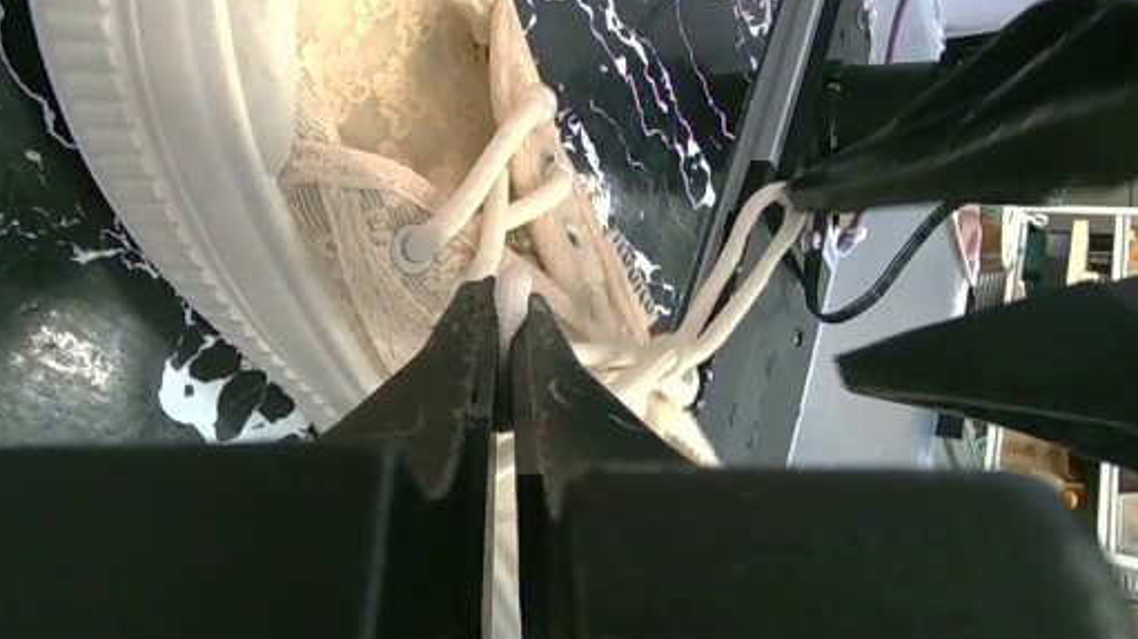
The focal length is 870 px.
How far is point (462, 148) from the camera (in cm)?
17.6
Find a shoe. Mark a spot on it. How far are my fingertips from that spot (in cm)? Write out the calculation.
Where the fingertips would meet: at (511, 310), depth ≈ 14.9 cm
Shoe: at (308, 110), depth ≈ 14.1 cm
Ahead = object depth - fingertip depth = 14.1 - 14.9 = -0.8 cm
Right of the fingertips ≈ -3.3 cm
Down from the fingertips ≈ -3.3 cm
Straight-line distance = √(ahead² + right² + down²) = √((-0.8)² + (-3.3)² + (-3.3)²) = 4.7 cm
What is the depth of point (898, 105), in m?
0.467
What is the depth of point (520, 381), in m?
0.102
